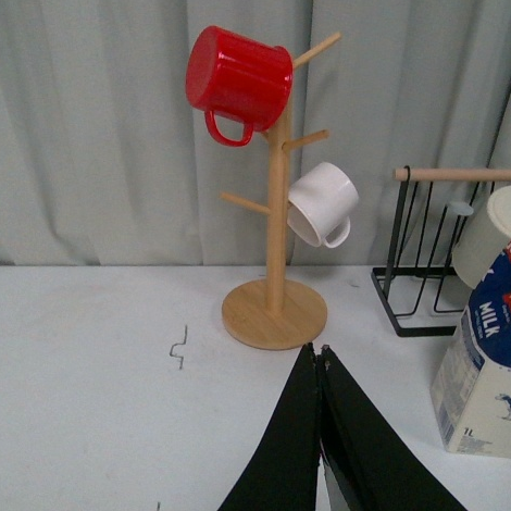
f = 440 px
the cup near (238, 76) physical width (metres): 0.09
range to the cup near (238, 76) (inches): 13
